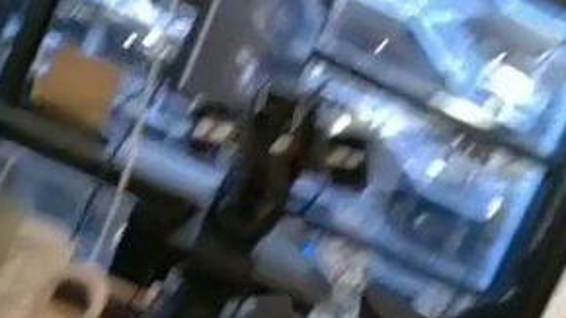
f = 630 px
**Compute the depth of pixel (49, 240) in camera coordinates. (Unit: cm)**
49.0 centimetres.

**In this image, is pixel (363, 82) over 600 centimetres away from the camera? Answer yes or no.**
No.

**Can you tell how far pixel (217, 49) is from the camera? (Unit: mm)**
1085 millimetres.

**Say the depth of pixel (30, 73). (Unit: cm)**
119.3 centimetres.

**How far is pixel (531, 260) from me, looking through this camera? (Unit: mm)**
743 millimetres.

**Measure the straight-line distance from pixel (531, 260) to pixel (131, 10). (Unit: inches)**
101.6 inches.

